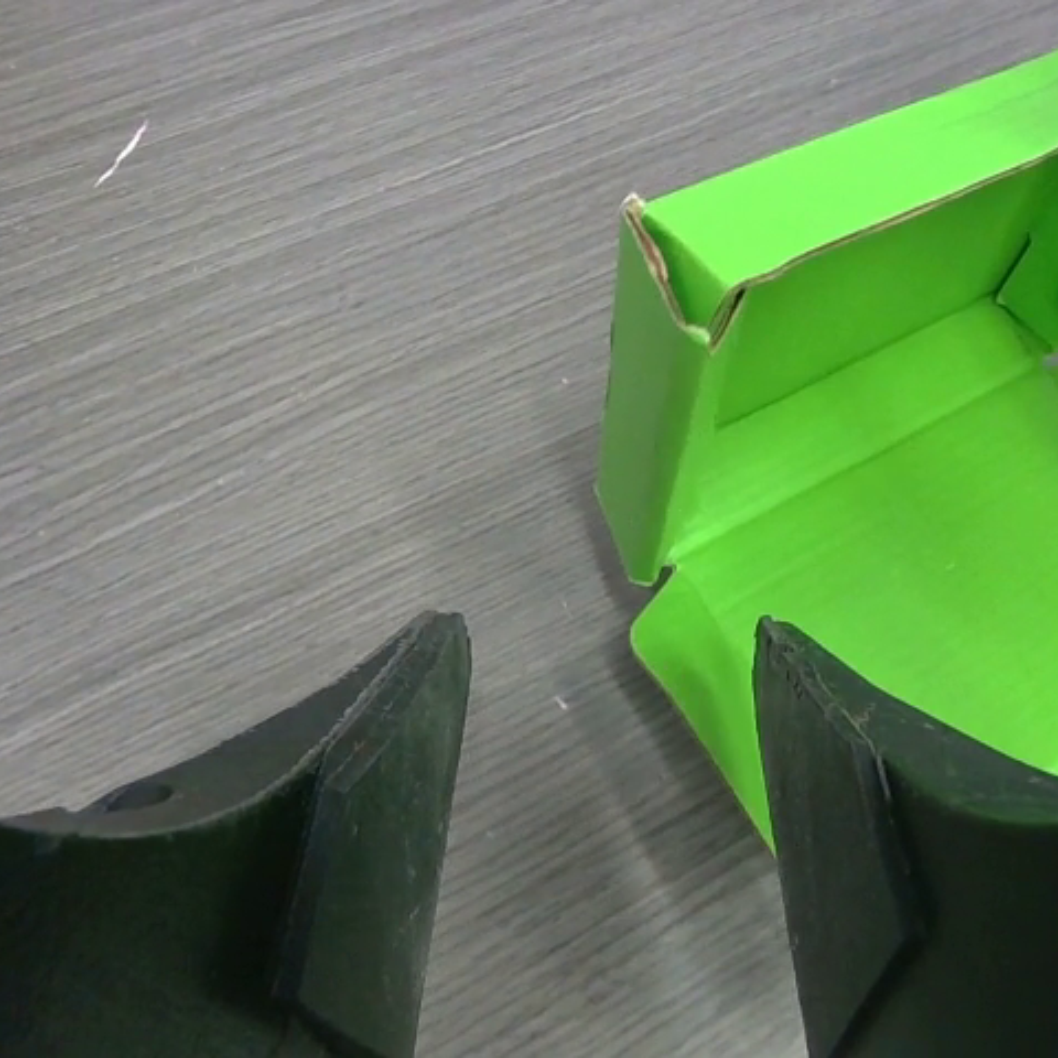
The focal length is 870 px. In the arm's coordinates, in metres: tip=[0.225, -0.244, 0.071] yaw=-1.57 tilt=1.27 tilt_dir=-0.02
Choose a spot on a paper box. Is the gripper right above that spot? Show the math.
Paper box: at (851, 452)
Going straight down, the gripper lands at: (598, 706)
Offset right in the image ≈ 0.058 m
Offset up in the image ≈ 0.055 m
Image right, in the arm's axes = (cos(yaw), sin(yaw)) = (cos(-1.57), sin(-1.57)) = (0.001, -1.000)
Image up, in the arm's axes = (-sin(yaw), cos(yaw)) = (1.000, 0.001)
Move = offset right * image right + offset up * image up = 0.058 * (0.001, -1.000) + 0.055 * (1.000, 0.001) = (0.055, -0.058) m
New position = tip + move = (0.225, -0.244) + (0.055, -0.058) = (0.280, -0.302) m
Length of the move = sqrt(0.055^2 + (-0.058)^2) = 0.080 m
Lined up (within 0.02 m)? 0.080 >= 0.02, so no
